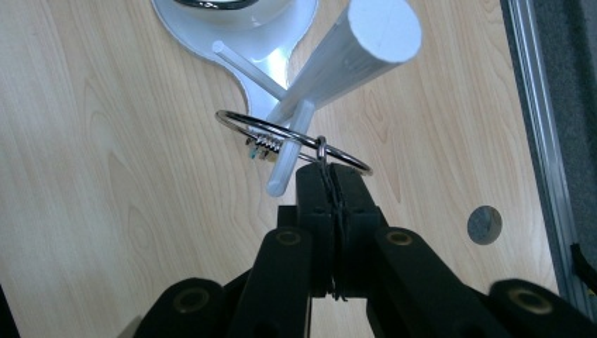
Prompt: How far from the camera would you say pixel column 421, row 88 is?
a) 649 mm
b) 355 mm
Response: b)

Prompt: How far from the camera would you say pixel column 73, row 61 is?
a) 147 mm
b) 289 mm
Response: b)

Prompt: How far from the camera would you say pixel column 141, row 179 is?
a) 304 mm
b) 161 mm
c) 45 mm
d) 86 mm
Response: a)

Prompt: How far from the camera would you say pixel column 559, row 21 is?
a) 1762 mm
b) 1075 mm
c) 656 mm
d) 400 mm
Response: b)

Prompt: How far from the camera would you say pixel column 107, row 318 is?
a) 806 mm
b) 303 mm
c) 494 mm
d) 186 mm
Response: b)

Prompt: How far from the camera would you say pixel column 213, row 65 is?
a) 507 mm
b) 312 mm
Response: b)

